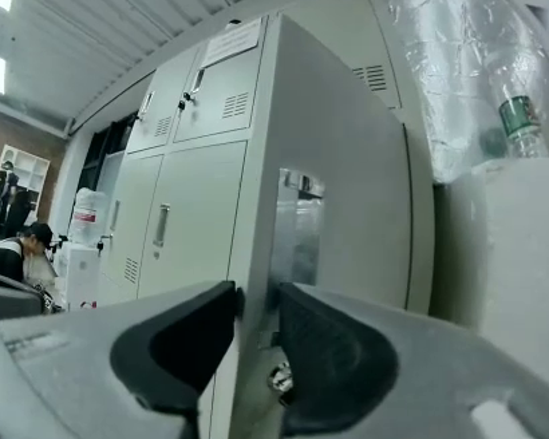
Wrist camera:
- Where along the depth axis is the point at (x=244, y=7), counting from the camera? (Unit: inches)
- 39.7 in
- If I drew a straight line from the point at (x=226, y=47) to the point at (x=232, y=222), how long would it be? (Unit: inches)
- 21.3 in
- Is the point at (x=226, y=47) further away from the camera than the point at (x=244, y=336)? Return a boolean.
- true
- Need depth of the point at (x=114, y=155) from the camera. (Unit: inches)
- 94.1 in
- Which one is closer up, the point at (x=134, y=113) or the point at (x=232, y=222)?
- the point at (x=232, y=222)
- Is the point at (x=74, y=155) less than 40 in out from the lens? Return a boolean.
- false
